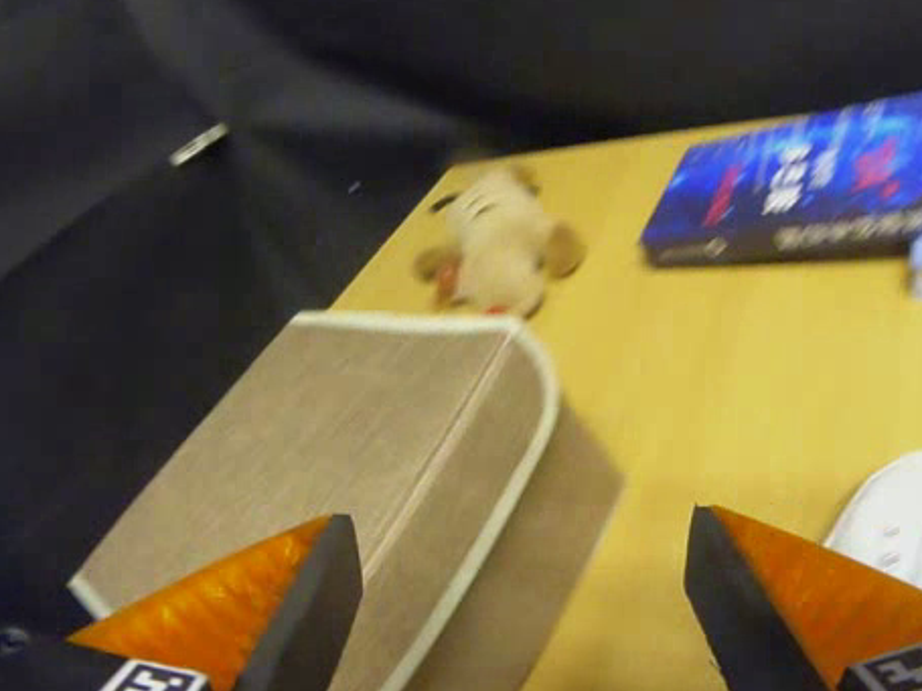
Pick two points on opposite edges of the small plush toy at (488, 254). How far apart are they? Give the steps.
True size ≈ 14.1 cm
Endpoints: (438, 292), (545, 211)
Size in the image = sqrt((545 - 438)^2 + (292 - 211)^2) = 134 px
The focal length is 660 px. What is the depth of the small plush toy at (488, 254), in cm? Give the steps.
Depth = focal length * true size / size in the image = 660 * 14.1 / 134 = 69.4 cm
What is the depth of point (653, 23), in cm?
75.3
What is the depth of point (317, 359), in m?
0.39
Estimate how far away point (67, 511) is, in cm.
79.3
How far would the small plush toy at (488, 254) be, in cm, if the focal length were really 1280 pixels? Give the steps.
Depth = focal length * true size / size in the image = 1280 * 14.1 / 134 = 134.7 cm
